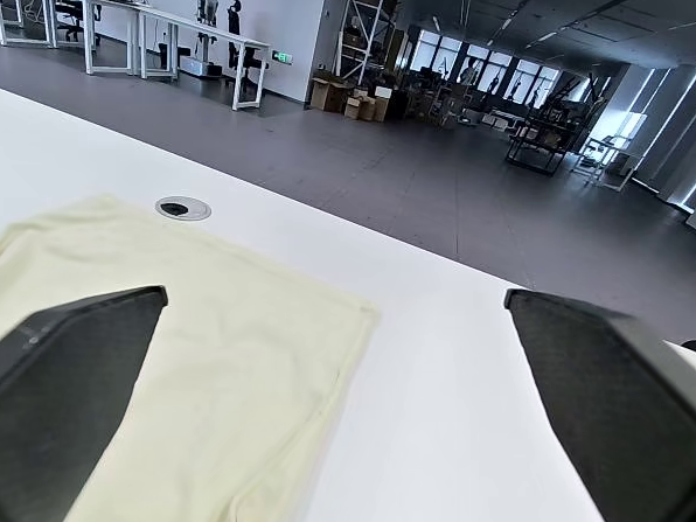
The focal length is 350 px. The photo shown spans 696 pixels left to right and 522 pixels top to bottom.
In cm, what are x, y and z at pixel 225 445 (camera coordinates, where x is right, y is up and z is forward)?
(-6.8, -10.3, 19.3)

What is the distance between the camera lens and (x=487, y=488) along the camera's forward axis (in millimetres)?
211

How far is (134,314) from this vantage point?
8.4cm

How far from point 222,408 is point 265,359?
48 millimetres

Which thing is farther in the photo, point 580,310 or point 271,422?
point 271,422

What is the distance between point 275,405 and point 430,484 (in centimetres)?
10.4

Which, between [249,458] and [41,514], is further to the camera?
[249,458]

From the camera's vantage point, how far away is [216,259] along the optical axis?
1.132 ft

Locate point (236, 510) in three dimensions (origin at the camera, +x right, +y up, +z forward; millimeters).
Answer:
(-54, -121, 166)

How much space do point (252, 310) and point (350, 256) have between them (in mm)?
159

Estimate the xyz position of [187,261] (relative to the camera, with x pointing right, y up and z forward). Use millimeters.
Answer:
(-152, 0, 331)

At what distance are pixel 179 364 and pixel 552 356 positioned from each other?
22.2 cm

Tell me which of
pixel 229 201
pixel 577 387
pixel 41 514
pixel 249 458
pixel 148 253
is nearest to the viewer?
pixel 41 514

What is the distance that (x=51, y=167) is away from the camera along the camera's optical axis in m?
0.42

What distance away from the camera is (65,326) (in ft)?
0.20

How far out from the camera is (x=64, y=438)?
2.24 inches

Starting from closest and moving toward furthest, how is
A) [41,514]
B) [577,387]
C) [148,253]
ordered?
[41,514]
[577,387]
[148,253]

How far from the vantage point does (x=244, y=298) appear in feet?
1.00

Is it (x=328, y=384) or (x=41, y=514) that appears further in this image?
(x=328, y=384)

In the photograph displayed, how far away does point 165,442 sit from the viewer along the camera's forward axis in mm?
185

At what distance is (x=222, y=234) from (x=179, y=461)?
0.26 m

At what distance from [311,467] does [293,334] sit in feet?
0.35

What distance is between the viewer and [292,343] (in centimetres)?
27.2
